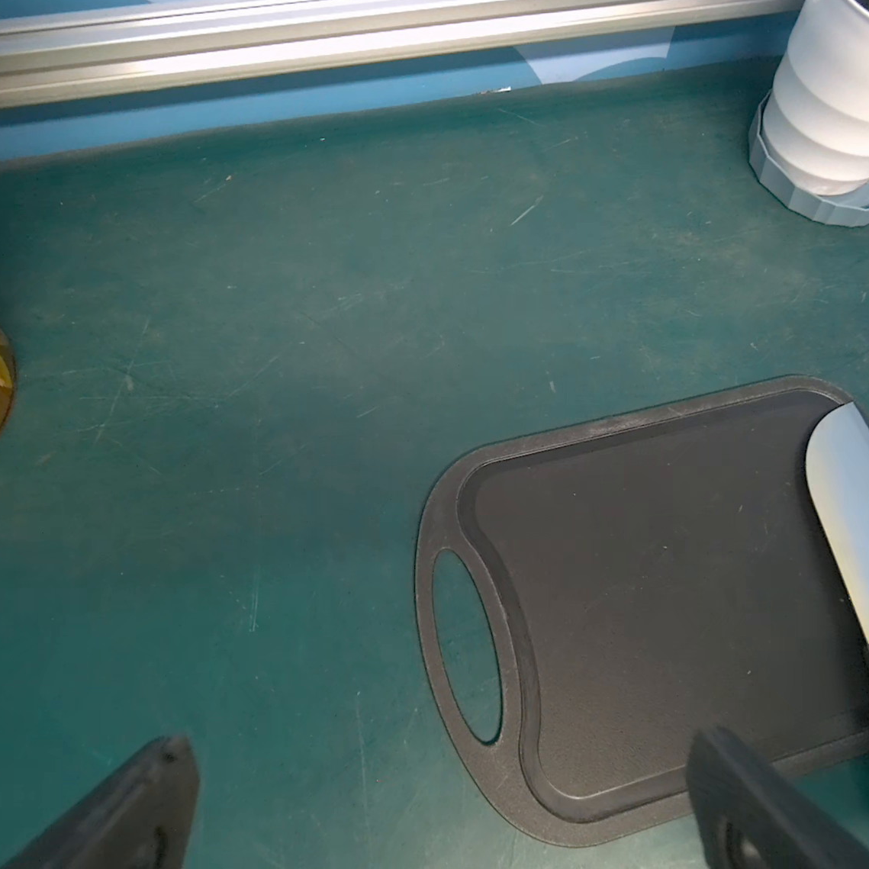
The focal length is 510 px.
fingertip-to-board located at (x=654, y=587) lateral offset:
Right by 12 centimetres
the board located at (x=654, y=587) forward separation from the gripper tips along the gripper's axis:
16 centimetres
